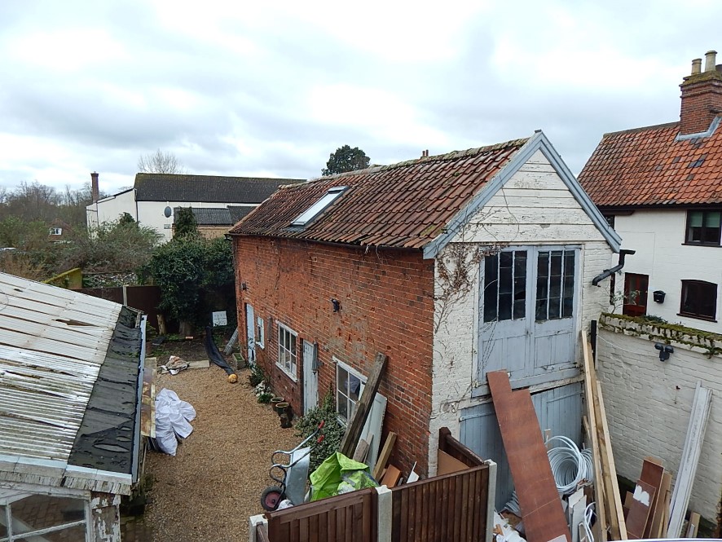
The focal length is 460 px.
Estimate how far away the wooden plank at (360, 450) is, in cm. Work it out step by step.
Edge pixels: (364, 439), (357, 461)
True span ≈ 37.5 cm
Span in the image = √((364 - 357)² + (461 - 439)²) = 23 px
Depth = focal length · true span / span in the image = 460 · 37.5 / 23 = 750.0 cm
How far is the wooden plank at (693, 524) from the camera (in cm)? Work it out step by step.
Edge pixels: (695, 512), (689, 538)
True span ≈ 38.2 cm
Span in the image = √((695 - 689)² + (538 - 512)²) = 27 px
Depth = focal length · true span / span in the image = 460 · 38.2 / 27 = 650.8 cm
